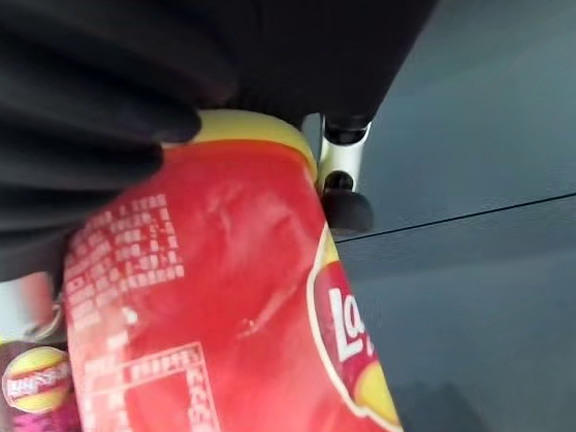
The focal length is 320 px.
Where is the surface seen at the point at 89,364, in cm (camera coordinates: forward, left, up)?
(7.4, 4.8, -3.6)

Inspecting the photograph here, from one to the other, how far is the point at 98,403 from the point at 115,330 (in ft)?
0.055

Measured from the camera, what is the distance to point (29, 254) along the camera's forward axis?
7.0 cm

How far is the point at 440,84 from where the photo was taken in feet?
0.957

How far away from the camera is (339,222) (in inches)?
4.51

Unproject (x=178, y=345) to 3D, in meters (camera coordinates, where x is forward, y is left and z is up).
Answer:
(0.084, 0.029, -0.035)

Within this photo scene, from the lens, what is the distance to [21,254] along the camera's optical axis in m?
0.068

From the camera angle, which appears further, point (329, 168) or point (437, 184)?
point (437, 184)

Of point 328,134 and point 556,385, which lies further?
point 556,385

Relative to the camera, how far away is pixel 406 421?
1.075ft

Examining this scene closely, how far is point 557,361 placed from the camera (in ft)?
0.889

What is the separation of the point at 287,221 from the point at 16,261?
0.064 metres

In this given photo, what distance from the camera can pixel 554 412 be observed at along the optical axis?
0.898ft

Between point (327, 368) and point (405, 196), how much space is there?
26.0cm

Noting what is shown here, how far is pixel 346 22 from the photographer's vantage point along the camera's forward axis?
2.52 inches

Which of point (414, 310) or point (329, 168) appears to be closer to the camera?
point (329, 168)

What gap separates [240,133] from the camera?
92 mm

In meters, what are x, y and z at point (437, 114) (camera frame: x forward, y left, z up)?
(0.295, -0.128, 0.087)

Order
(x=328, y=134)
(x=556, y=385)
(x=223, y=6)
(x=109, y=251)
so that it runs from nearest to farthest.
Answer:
(x=223, y=6) → (x=109, y=251) → (x=328, y=134) → (x=556, y=385)

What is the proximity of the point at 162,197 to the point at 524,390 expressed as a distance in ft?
1.122

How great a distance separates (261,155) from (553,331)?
30.5cm

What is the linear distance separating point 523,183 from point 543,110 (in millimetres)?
55

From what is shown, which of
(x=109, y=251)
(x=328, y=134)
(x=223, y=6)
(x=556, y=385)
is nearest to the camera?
(x=223, y=6)
